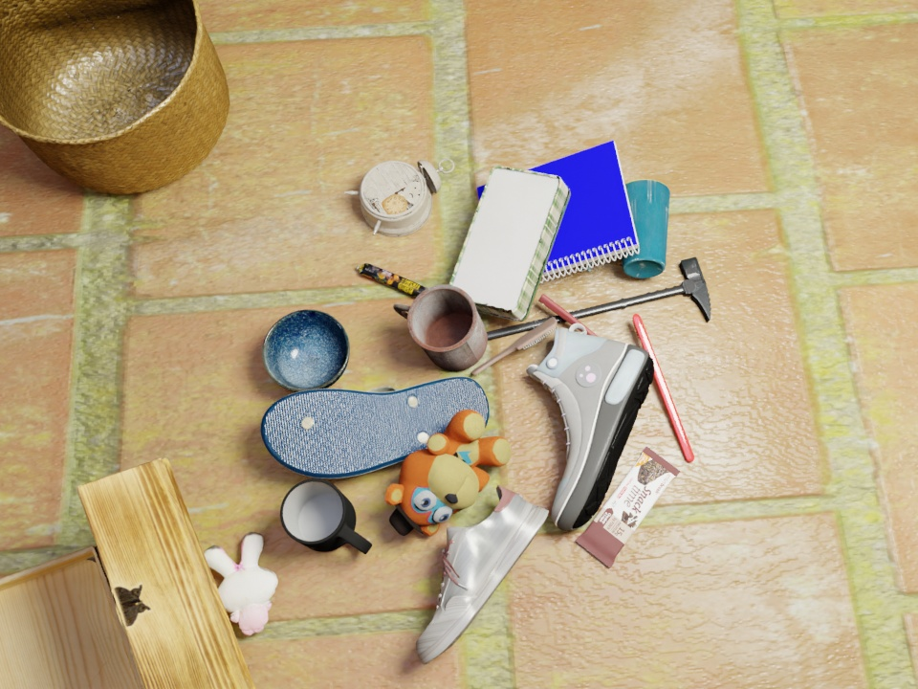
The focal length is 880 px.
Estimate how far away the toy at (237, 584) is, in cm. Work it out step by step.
Edge pixels: (218, 546), (250, 635)
True size ≈ 11.8 cm
Size in the image = √((250 - 218)² + (635 - 546)²) = 95 px
Depth = focal length · true size / size in the image = 880 · 11.8 / 95 = 109.3 cm
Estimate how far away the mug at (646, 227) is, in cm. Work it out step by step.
Edge pixels: (648, 180), (643, 279)
True size ≈ 13.9 cm
Size in the image = √((648 - 643)² + (279 - 180)²) = 99 px
Depth = focal length · true size / size in the image = 880 · 13.9 / 99 = 123.6 cm
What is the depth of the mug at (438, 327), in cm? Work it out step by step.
Edge pixels: (429, 288), (466, 369)
True size ≈ 11.8 cm
Size in the image = √((466 - 429)² + (369 - 288)²) = 89 px
Depth = focal length · true size / size in the image = 880 · 11.8 / 89 = 116.7 cm
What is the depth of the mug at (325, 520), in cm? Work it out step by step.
Edge pixels: (288, 491), (369, 550)
True size ≈ 12.4 cm
Size in the image = √((369 - 288)² + (550 - 491)²) = 100 px
Depth = focal length · true size / size in the image = 880 · 12.4 / 100 = 109.1 cm
